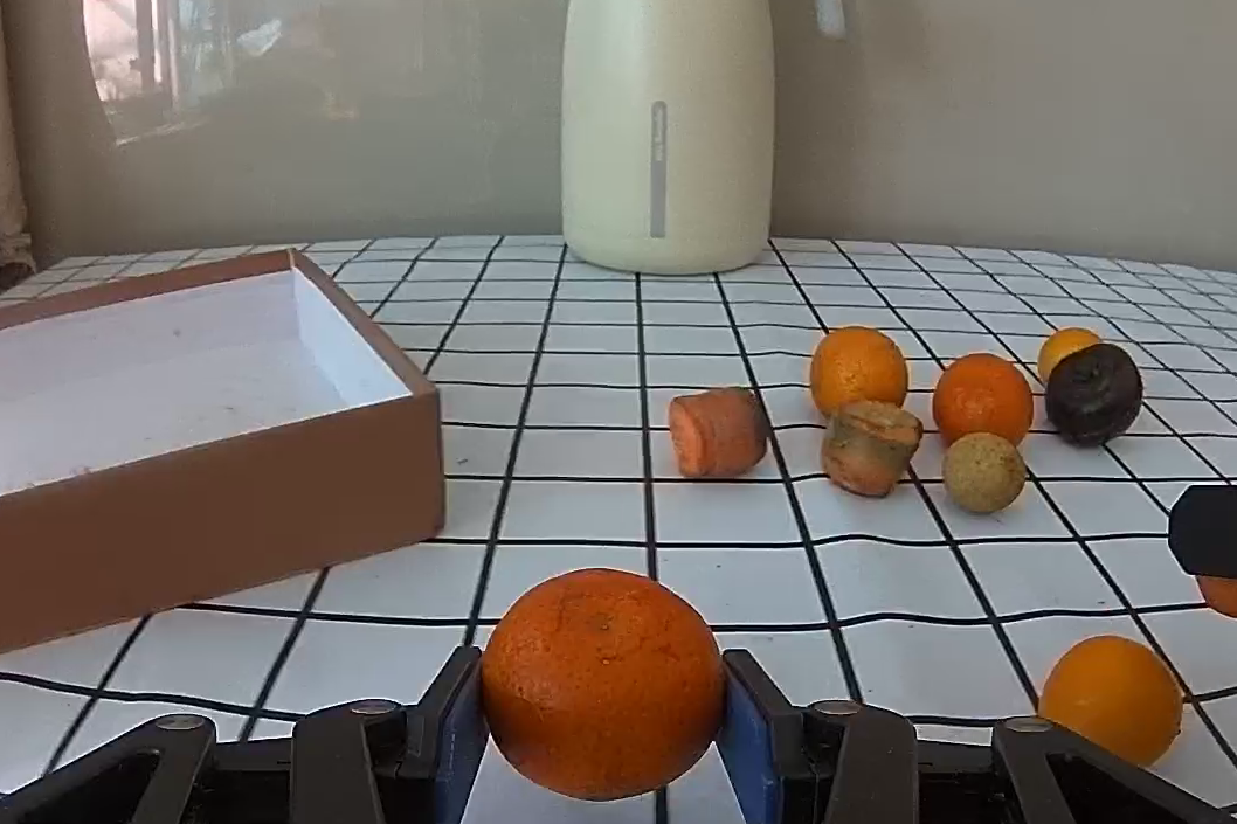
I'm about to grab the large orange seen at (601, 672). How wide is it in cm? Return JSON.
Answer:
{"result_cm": 3.8}
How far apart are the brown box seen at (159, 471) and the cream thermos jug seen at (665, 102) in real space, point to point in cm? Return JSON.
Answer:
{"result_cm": 36.0}
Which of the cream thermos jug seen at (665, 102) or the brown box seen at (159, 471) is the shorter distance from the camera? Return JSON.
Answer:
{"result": "brown box"}
